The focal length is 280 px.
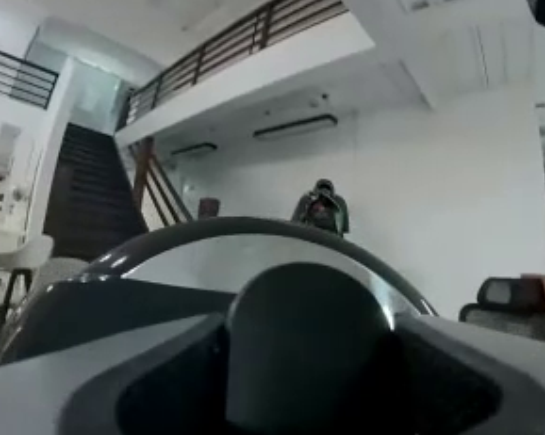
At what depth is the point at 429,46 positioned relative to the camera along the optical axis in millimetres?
1842

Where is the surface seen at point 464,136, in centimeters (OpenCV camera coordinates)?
(186.4, -76.0, 231.7)

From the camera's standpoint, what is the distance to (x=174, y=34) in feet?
20.393

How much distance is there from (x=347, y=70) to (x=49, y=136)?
2342mm

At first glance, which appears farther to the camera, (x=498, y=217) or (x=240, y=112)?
(x=240, y=112)

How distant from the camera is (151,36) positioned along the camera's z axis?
19.096 feet

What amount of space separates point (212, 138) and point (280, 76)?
242.4 centimetres

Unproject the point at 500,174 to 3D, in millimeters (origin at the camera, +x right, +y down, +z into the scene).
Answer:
(2068, -349, 2092)

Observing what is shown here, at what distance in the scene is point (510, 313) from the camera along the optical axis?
1082 millimetres

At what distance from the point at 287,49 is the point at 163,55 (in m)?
5.346

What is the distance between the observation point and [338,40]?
1924mm

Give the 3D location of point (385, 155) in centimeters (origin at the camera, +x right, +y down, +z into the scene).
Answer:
(122.4, -66.5, 287.3)

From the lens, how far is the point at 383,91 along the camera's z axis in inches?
104.06

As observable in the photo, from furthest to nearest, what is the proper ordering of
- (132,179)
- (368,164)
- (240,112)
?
1. (132,179)
2. (240,112)
3. (368,164)

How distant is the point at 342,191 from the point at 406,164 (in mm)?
798

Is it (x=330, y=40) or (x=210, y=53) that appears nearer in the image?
(x=330, y=40)

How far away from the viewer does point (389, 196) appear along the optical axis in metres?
2.809

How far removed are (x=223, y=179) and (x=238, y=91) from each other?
2.110 m

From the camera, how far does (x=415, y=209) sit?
261.8cm

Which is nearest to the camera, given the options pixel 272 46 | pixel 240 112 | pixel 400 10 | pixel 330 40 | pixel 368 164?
pixel 400 10

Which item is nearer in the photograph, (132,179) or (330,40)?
(330,40)

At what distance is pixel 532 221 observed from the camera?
1.899 metres

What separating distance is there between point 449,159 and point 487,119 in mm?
550
